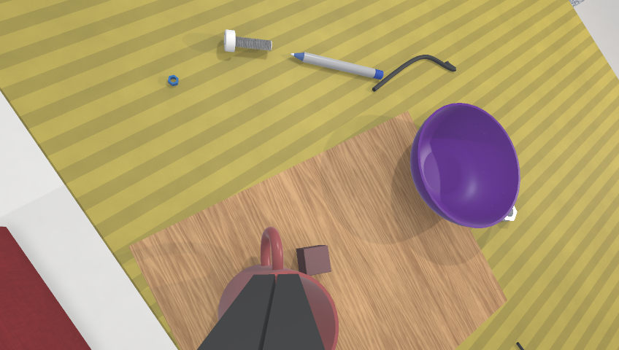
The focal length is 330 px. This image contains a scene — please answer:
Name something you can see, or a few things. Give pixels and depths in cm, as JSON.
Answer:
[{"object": "bolt", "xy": [244, 42], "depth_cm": 37.1}, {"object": "nut", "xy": [173, 77], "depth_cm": 35.0}, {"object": "bowl", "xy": [466, 166], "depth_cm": 45.3}, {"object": "block", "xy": [314, 259], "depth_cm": 33.7}, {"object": "marker", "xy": [339, 65], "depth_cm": 41.1}]

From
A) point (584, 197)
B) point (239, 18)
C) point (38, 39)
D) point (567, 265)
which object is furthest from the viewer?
point (584, 197)

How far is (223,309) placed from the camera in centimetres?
28.8

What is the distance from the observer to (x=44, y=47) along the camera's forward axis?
0.318 metres

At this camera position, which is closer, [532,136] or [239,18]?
[239,18]

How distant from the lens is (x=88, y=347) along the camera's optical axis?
3.348 ft

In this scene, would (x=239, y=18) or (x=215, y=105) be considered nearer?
(x=215, y=105)

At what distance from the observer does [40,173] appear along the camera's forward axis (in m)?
1.070

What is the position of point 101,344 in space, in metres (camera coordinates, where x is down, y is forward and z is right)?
(0.534, 1.038, -0.655)

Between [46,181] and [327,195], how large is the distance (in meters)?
1.112

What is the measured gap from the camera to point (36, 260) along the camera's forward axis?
1025 mm

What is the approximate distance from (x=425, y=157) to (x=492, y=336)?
0.243 meters

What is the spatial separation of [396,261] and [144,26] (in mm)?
388

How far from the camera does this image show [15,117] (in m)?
1.077

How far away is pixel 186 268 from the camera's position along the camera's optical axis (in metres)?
0.322

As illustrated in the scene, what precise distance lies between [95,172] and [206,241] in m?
0.123

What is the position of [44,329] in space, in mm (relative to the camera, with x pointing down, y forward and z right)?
(405, 862, -693)

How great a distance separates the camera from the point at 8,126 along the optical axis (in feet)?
3.498
